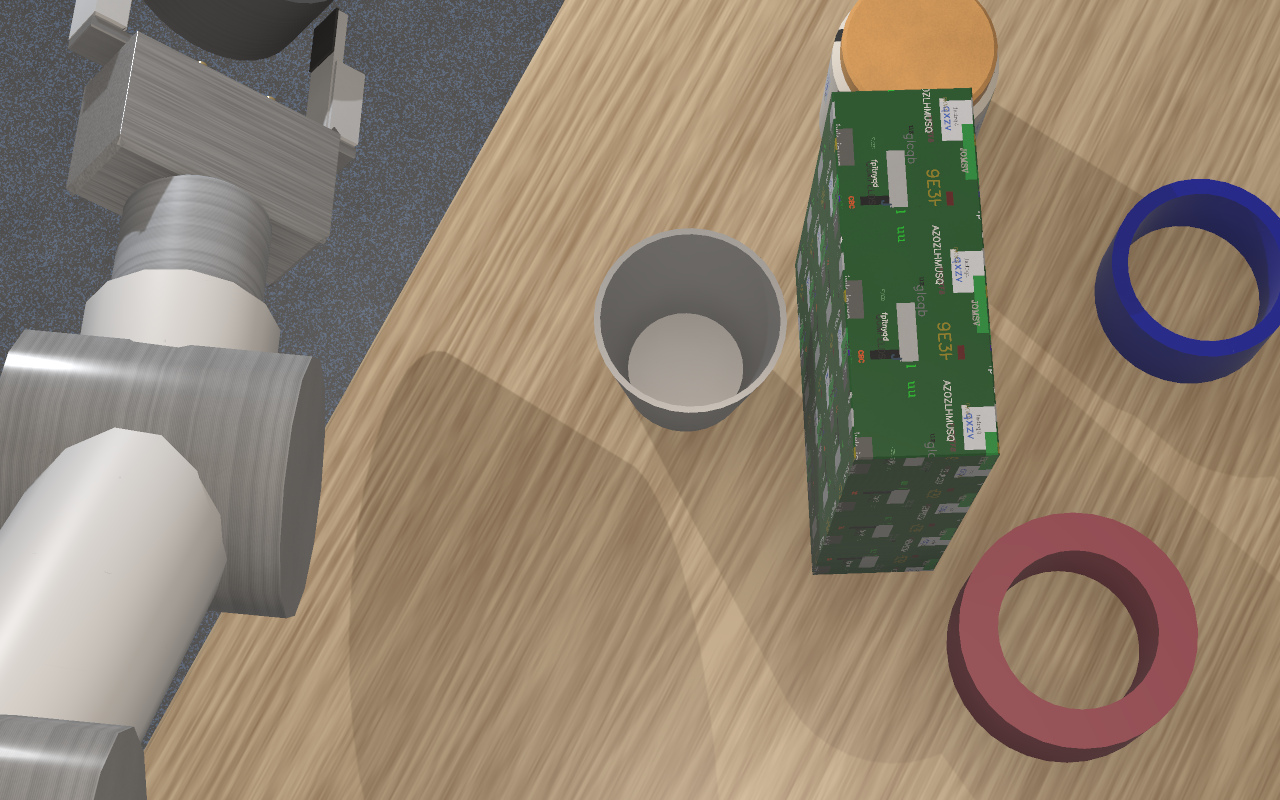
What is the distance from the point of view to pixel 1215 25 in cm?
137.1

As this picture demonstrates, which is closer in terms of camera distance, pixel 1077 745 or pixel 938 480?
pixel 938 480

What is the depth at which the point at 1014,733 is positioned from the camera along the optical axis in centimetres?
123.5

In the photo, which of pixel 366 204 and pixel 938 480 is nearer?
pixel 938 480

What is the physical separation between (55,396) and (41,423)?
12mm

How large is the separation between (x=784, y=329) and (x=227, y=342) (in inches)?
12.50

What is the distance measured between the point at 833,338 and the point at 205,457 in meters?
0.304

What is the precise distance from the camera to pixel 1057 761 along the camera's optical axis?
126.5cm

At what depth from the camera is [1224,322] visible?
1328mm

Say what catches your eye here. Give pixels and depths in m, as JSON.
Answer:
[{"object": "box", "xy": [894, 331], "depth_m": 1.083}]

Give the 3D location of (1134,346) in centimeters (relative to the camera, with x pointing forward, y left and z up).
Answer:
(130.0, -24.5, 2.7)

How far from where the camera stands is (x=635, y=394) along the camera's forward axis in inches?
48.23

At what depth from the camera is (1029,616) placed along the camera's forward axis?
50.62 inches

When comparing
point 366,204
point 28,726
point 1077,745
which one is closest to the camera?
point 28,726

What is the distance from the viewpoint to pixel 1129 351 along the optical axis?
4.298 ft

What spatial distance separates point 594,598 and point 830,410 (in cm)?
18.6

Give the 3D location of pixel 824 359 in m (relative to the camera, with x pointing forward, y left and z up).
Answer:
(1.186, -0.083, 0.018)

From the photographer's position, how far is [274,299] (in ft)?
7.233
